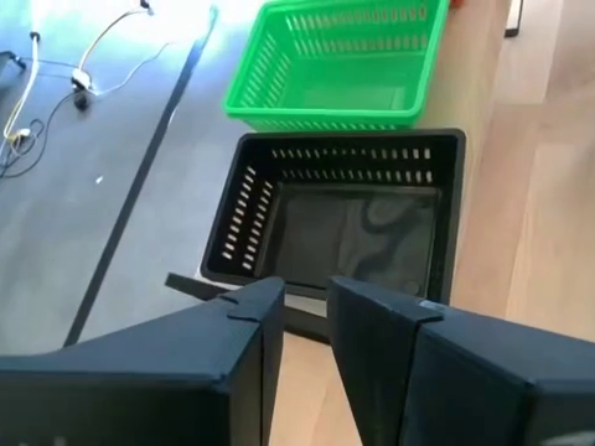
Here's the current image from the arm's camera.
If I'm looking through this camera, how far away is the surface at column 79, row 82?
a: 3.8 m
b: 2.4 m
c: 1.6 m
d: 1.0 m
b
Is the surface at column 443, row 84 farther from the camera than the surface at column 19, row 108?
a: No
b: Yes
a
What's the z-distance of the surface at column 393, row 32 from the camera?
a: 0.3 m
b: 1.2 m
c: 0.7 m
a
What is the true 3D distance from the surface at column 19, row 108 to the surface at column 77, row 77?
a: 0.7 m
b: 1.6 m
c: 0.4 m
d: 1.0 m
a
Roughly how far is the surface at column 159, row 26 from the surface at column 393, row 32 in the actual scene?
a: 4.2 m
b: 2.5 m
b
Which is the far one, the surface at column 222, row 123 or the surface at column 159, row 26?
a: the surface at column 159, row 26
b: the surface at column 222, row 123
a
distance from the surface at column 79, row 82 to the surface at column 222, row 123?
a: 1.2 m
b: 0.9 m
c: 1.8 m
a
